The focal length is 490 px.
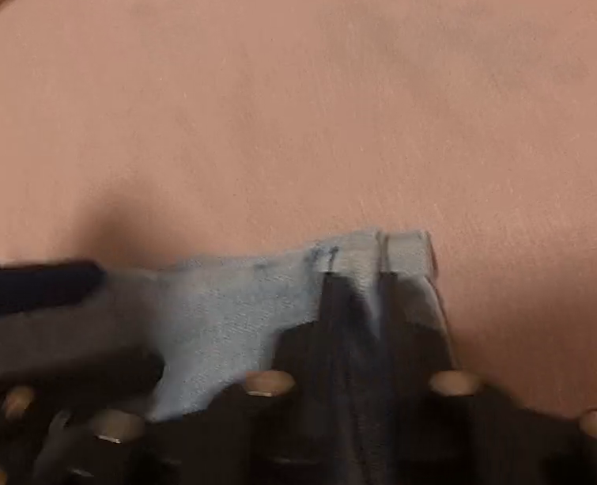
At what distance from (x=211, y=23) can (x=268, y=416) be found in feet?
0.691

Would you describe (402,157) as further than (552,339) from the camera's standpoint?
Yes

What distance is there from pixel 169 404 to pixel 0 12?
1.542 ft

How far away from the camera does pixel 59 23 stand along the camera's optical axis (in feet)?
1.029

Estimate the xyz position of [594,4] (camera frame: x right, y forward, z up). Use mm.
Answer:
(112, 144, 88)

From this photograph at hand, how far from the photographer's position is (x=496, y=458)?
65 millimetres

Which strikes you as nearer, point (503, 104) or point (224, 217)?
point (503, 104)

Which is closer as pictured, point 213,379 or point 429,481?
point 429,481

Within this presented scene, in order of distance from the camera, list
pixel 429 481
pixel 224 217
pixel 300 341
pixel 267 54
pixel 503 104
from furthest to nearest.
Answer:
pixel 267 54 → pixel 224 217 → pixel 503 104 → pixel 300 341 → pixel 429 481

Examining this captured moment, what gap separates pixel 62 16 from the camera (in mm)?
319

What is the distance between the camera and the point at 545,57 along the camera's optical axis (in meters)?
0.143

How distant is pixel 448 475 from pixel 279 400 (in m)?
0.032

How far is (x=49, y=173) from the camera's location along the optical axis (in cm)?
22.8

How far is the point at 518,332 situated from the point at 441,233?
0.036 m

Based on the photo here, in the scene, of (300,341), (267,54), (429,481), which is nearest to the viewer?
(429,481)

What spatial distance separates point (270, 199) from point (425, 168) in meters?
0.054

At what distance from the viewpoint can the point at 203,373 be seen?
149 mm

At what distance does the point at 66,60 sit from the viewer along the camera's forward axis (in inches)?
10.92

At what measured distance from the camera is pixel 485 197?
13.2 centimetres

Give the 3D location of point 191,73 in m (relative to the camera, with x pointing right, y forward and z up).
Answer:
(-0.052, 0.217, 0.078)

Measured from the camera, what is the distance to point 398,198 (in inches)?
5.63

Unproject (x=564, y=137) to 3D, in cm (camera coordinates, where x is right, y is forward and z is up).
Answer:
(8.0, 12.8, 3.0)

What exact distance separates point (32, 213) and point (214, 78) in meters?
0.115
